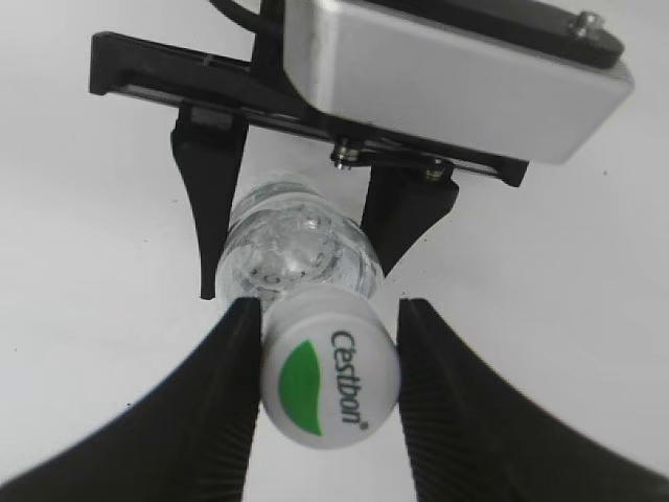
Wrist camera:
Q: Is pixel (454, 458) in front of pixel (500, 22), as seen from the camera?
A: Yes.
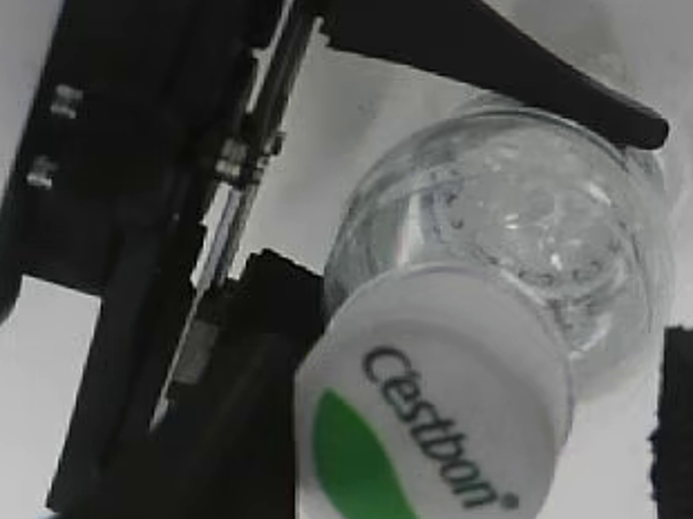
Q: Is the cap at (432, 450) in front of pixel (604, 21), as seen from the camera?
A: Yes.
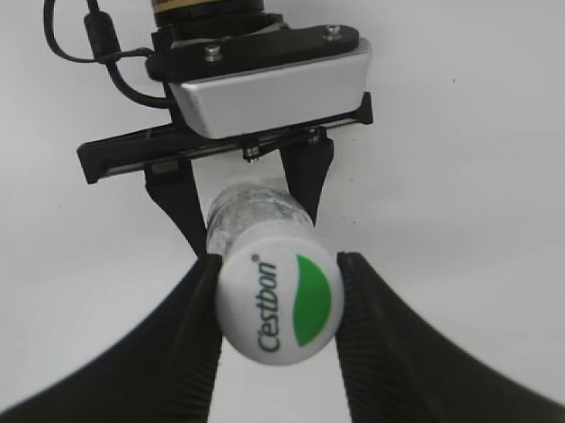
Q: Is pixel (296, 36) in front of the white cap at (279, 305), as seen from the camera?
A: No.
